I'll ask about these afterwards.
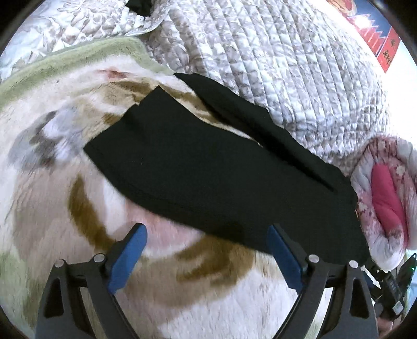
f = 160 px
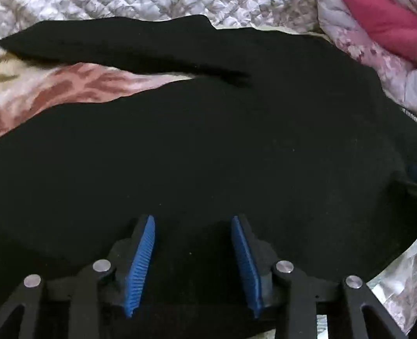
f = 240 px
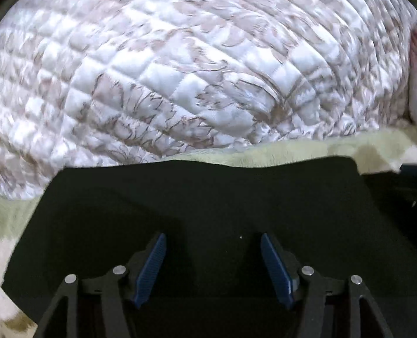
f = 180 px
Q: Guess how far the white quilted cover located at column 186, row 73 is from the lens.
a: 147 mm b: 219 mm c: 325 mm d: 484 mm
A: a
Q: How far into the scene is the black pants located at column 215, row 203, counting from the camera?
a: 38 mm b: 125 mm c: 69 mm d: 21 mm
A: b
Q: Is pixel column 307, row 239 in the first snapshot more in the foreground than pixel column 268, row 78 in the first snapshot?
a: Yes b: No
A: a
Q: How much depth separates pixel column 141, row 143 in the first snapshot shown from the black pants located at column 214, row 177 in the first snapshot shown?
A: 21 mm
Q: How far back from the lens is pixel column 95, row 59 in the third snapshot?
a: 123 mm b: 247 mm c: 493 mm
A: a
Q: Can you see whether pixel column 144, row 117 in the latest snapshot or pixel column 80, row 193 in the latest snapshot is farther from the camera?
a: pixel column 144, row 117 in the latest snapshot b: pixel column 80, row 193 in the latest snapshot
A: a
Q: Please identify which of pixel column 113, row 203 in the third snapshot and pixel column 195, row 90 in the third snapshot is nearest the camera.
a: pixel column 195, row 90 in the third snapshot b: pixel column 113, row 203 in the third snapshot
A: b
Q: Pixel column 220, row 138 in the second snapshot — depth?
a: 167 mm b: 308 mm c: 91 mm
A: a
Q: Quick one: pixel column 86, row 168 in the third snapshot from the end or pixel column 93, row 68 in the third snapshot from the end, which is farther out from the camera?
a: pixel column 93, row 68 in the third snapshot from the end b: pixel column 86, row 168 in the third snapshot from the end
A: a
